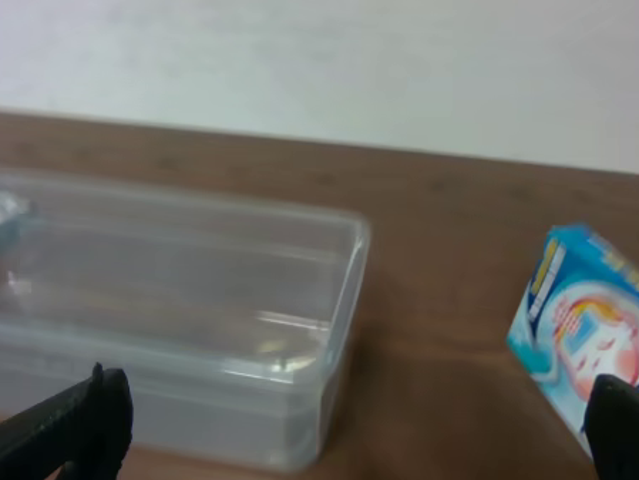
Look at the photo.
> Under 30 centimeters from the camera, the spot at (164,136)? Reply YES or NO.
NO.
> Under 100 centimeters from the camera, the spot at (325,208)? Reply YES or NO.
YES.
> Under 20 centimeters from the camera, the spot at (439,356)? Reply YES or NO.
NO.
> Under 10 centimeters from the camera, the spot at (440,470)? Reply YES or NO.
NO.
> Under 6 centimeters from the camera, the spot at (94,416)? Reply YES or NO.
NO.
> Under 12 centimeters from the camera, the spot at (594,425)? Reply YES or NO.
YES.
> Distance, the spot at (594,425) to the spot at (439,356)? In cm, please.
24.3 centimeters.
